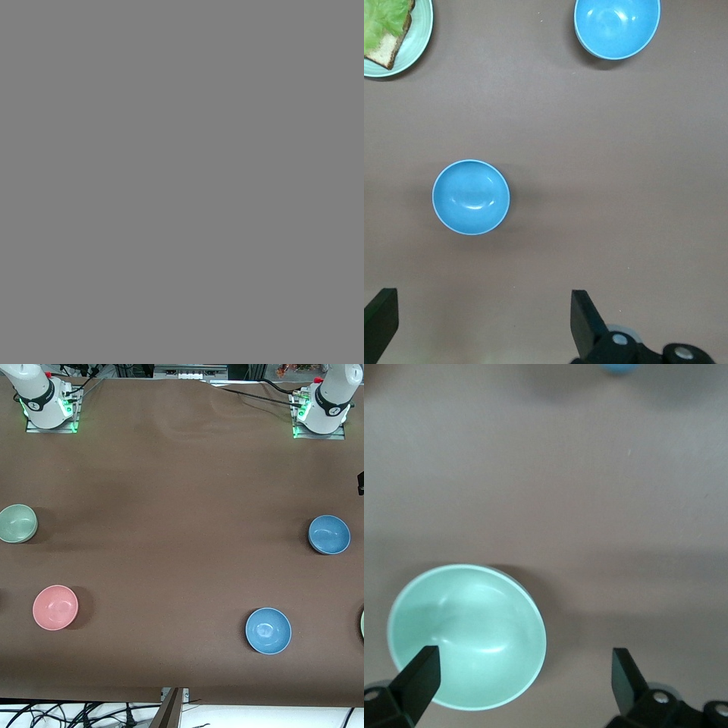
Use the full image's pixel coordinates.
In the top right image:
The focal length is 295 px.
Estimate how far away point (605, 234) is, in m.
0.579
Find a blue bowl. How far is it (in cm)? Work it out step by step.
Location: (471, 196)
Edges: (432, 197), (510, 197)
Span in the image = 510 − 432 = 78 px
True span ≈ 13.7 cm
Distance from the camera = focal length × true span / span in the image = 295 × 13.7 / 78 = 51.8 cm
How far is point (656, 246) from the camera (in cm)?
58.6
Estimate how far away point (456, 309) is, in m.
0.610
